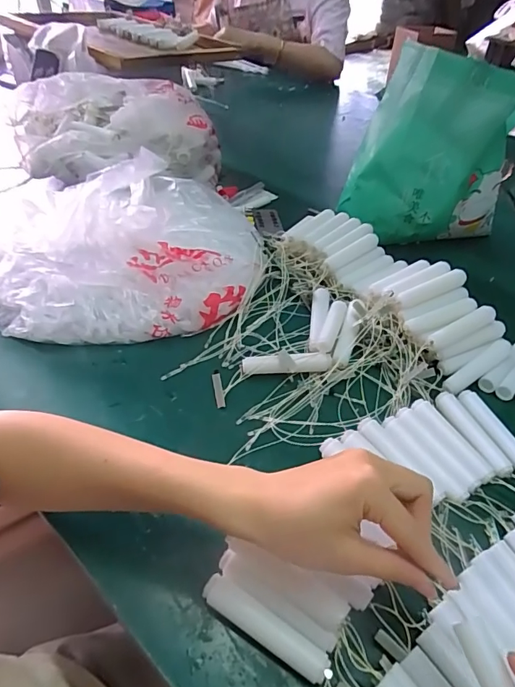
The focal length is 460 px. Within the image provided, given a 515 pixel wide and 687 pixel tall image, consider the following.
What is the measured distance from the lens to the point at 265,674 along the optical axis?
0.281 metres

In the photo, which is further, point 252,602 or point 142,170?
point 142,170

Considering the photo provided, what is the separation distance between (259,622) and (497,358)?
347mm

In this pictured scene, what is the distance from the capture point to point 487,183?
23.67 inches

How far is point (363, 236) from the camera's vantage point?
59.4 centimetres

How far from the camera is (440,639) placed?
282 millimetres

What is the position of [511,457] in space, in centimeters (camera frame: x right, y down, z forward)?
(21.8, 9.8, 38.4)

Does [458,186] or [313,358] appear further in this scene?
[458,186]

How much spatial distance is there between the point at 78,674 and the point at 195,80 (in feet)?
4.369

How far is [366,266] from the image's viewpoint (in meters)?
0.576

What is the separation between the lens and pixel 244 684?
277mm

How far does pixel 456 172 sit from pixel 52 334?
1.686 ft

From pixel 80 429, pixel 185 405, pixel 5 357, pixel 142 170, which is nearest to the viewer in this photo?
pixel 80 429

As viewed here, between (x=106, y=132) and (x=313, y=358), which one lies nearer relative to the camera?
(x=313, y=358)

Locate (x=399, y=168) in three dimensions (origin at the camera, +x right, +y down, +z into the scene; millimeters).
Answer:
(188, -232, 599)

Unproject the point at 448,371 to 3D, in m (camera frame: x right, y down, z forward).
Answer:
(0.198, 0.029, 0.467)

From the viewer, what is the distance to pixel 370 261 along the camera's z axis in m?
0.580

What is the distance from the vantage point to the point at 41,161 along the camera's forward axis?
71.6 centimetres

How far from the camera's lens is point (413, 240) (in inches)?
25.88

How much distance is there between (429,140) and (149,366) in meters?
0.430

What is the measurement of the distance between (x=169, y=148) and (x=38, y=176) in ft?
0.766

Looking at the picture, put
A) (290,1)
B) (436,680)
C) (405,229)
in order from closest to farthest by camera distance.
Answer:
1. (436,680)
2. (405,229)
3. (290,1)

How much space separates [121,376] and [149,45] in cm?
87.0
